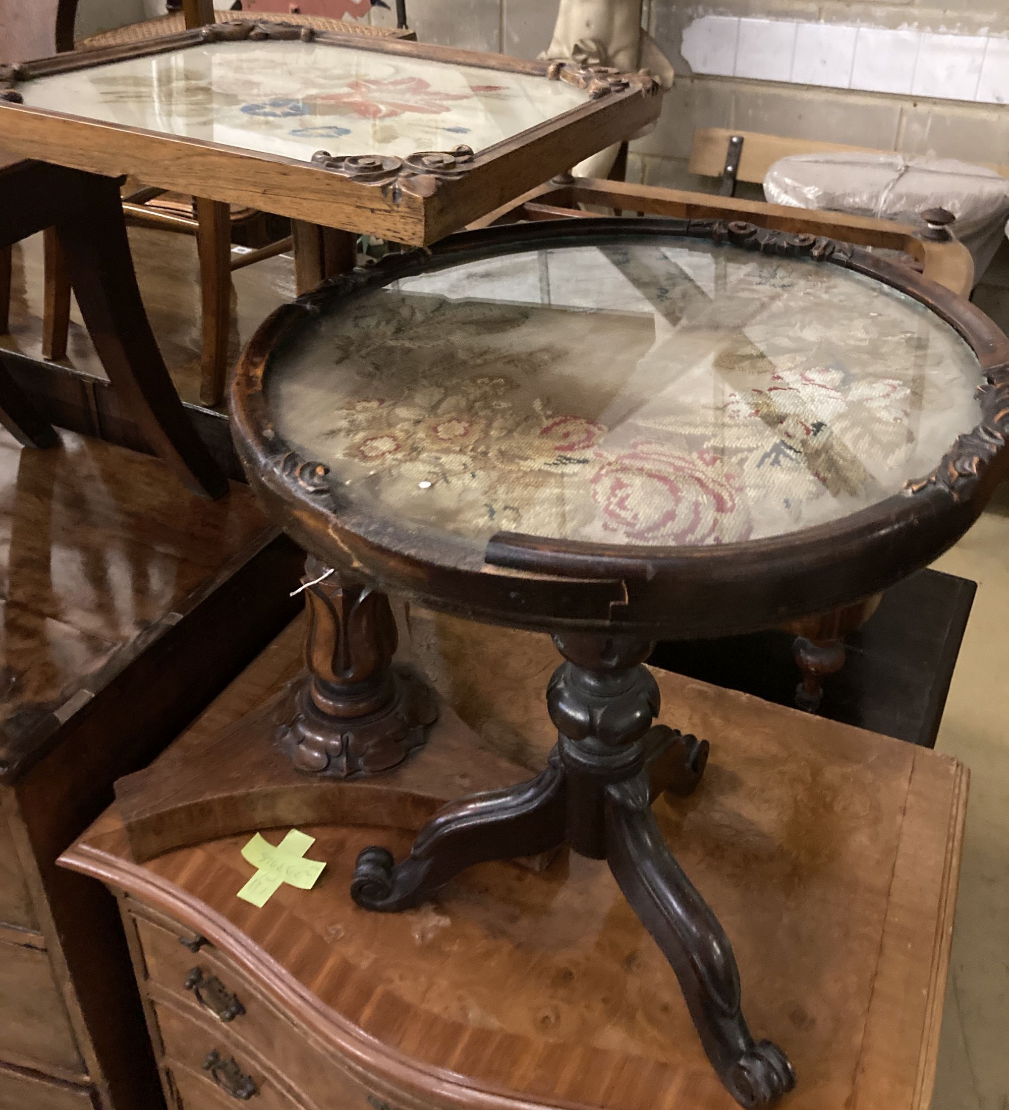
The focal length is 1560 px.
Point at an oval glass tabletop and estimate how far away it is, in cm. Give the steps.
Pixel: (626, 396)
Edges: (270, 402), (982, 380)
Apparent size = √((982 - 270)² + (402 - 380)²) = 712 px
Actual size ≈ 49.0 cm
Distance from the camera = focal length · actual size / apparent size = 1560 · 49.0 / 712 = 107.4 cm
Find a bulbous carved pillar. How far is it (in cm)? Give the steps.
Pixel: (352, 685)
Edges: (337, 572), (361, 772)
Apparent size = √((361 - 337)² + (772 - 572)²) = 201 px
Actual size ≈ 17.4 cm
Distance from the camera = focal length · actual size / apparent size = 1560 · 17.4 / 201 = 135.0 cm
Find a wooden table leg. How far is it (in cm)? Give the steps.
Pixel: (130, 333)
Edges: (72, 176), (199, 493)
Apparent size = √((199 - 72)² + (493 - 176)²) = 341 px
Actual size ≈ 34.5 cm
Distance from the camera = focal length · actual size / apparent size = 1560 · 34.5 / 341 = 157.8 cm
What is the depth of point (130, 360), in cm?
158.1
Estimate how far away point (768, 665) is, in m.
1.783
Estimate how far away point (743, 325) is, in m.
1.152
